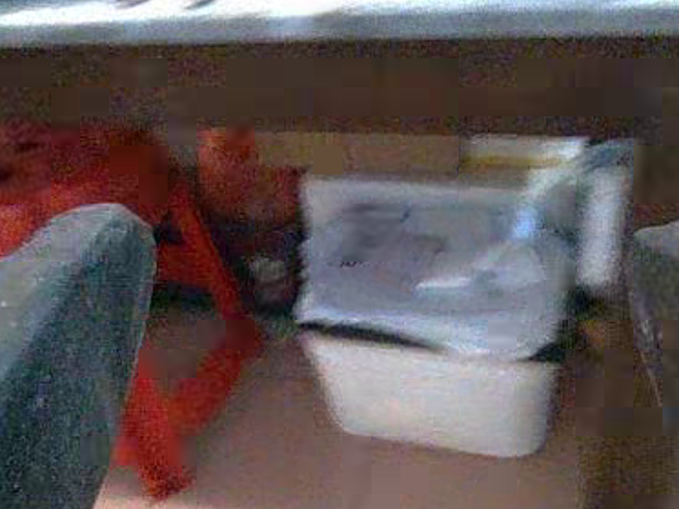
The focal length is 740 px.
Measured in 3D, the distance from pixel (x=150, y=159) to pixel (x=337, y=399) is 406 millimetres.
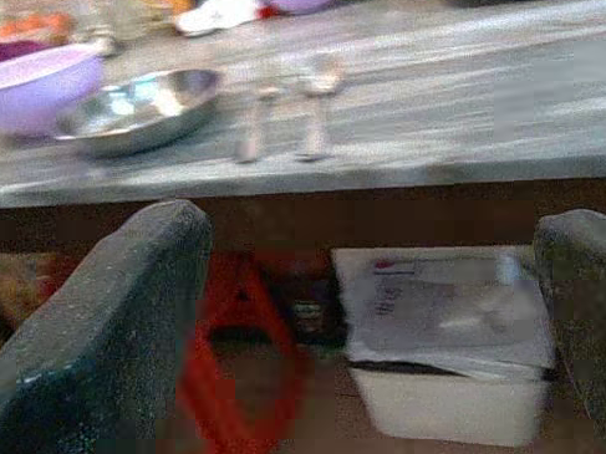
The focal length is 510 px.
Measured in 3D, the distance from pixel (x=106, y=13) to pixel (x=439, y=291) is 755 millimetres.
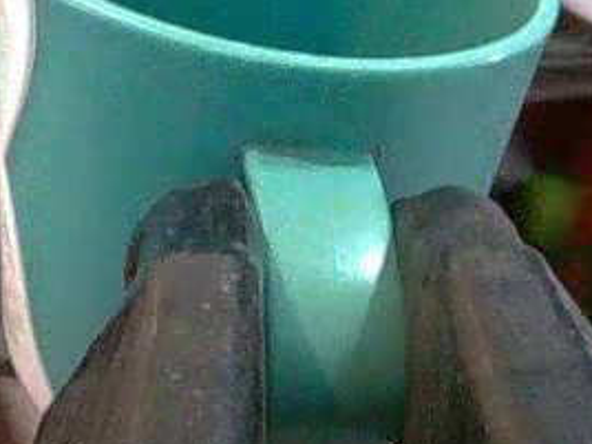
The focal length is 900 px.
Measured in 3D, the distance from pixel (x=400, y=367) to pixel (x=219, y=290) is 20 millimetres.
